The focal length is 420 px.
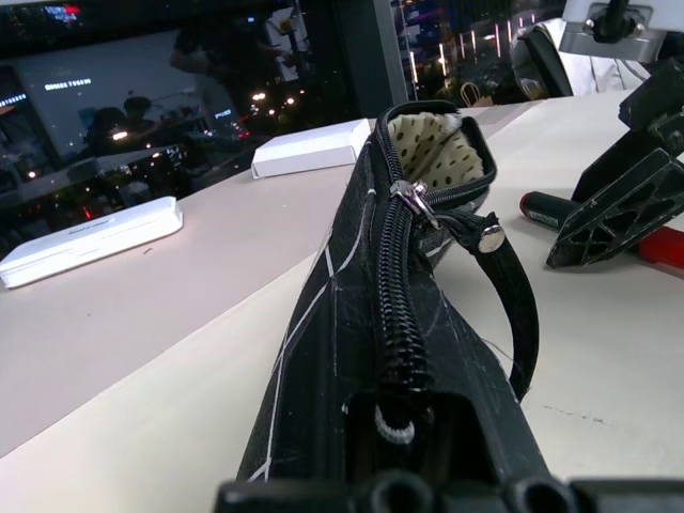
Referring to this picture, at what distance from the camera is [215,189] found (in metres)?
0.635

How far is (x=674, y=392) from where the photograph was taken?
14.7 centimetres

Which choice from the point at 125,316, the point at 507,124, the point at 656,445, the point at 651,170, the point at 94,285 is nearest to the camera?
the point at 656,445

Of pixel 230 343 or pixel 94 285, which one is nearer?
pixel 230 343

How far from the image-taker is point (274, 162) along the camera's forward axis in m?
0.616

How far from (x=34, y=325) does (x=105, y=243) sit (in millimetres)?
153

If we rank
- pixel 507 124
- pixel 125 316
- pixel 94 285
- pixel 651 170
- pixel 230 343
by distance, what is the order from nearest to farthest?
pixel 651 170
pixel 230 343
pixel 125 316
pixel 94 285
pixel 507 124

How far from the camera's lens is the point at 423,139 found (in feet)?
0.515

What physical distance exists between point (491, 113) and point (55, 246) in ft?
2.092

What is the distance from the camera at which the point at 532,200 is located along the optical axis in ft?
0.922

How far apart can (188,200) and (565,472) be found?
1.948ft

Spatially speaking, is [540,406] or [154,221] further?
[154,221]

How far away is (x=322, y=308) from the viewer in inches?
2.75

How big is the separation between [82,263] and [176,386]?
0.336 meters

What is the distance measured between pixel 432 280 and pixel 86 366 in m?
0.265

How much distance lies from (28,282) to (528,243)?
1.684 feet

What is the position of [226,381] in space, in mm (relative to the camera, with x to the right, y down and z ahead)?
(-59, 63, 213)

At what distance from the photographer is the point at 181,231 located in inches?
19.05

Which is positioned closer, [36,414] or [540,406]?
[540,406]

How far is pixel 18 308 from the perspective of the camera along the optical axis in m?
0.390

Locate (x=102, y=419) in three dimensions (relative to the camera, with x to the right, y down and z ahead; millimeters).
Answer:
(-121, 82, 209)

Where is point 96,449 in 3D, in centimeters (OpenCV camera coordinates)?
(-11.3, 8.8, 19.0)

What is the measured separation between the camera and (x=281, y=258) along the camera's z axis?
0.338m
